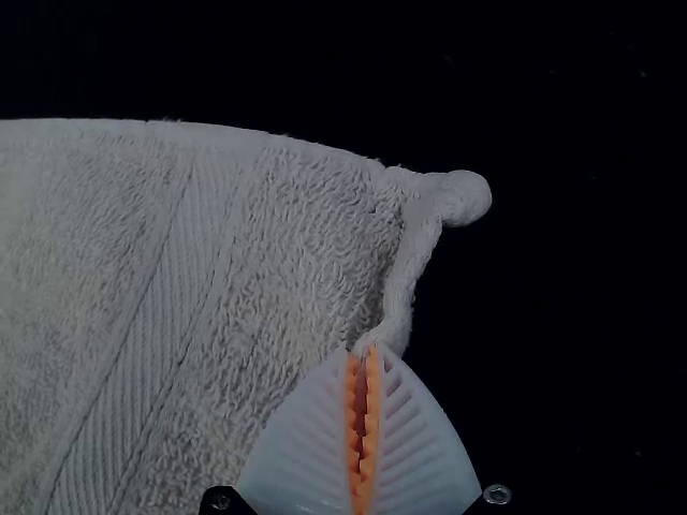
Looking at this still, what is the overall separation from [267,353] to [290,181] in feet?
0.135

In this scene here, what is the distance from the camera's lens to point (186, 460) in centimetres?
12.7

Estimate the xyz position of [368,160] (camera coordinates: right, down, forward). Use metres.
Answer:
(0.004, -0.025, 0.138)

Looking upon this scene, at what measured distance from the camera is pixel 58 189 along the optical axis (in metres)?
0.162

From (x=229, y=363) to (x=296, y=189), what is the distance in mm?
44

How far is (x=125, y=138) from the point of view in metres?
0.161

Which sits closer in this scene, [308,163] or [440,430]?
[440,430]

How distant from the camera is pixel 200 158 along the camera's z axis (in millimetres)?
152

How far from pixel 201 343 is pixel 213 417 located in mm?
18

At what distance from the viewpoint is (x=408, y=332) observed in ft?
0.394

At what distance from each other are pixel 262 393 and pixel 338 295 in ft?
0.090

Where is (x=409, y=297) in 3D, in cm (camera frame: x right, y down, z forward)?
(1.2, 0.6, 12.1)

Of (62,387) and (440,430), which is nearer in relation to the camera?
(440,430)

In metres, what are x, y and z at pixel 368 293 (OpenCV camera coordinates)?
(0.004, 0.005, 0.128)

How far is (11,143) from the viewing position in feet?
0.582

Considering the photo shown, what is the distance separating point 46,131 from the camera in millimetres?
174

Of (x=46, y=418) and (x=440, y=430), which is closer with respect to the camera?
(x=440, y=430)

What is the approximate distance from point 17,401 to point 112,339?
1.59 inches

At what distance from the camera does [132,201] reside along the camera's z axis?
15.3cm

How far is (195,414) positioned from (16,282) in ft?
0.255

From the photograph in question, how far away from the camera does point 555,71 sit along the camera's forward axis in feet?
0.448
